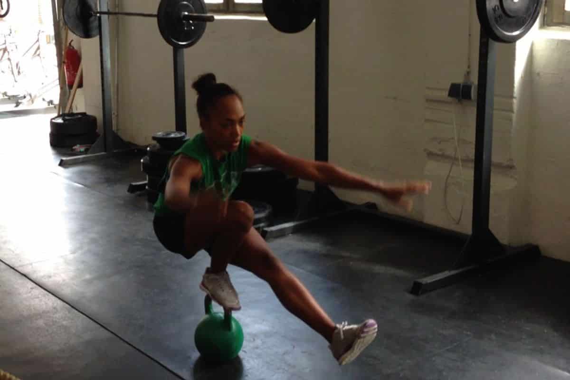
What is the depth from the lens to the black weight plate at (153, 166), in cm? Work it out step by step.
Edge pixels: (140, 165), (166, 165)
True size parallel to the image plane ≈ 14.9 cm
Size in the image = 166 - 140 = 26 px
Focal length ≈ 810 px
Distance = focal length · true size / size in the image = 810 · 14.9 / 26 = 464.2 cm
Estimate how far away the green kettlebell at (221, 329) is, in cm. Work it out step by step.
Edge pixels: (208, 295), (208, 360)
True size parallel to the image plane ≈ 21.1 cm
Size in the image = 360 - 295 = 65 px
Distance = focal length · true size / size in the image = 810 · 21.1 / 65 = 262.9 cm
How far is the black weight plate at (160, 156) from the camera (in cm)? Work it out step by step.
Edge pixels: (147, 150), (171, 157)
True size parallel to the image plane ≈ 14.8 cm
Size in the image = √((171 - 147)² + (157 - 150)²) = 25 px
Distance = focal length · true size / size in the image = 810 · 14.8 / 25 = 479.5 cm
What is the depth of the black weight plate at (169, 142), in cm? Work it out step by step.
Edge pixels: (151, 138), (186, 138)
True size parallel to the image plane ≈ 20.4 cm
Size in the image = 186 - 151 = 35 px
Distance = focal length · true size / size in the image = 810 · 20.4 / 35 = 472.1 cm
